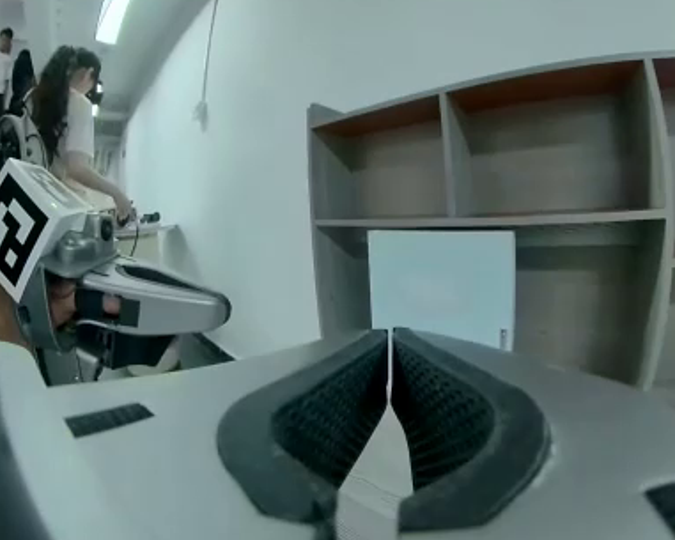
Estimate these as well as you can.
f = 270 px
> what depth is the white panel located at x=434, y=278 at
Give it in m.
0.415m.
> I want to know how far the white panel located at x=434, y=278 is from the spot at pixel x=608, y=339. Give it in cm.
36.7cm.
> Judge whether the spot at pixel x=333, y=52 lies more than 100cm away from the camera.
No.
